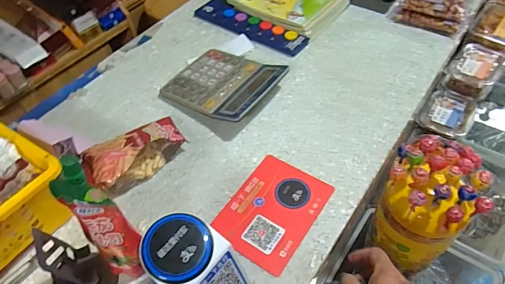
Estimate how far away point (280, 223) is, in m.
0.524
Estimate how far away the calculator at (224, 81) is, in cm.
67.2
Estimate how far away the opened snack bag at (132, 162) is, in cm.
57.7
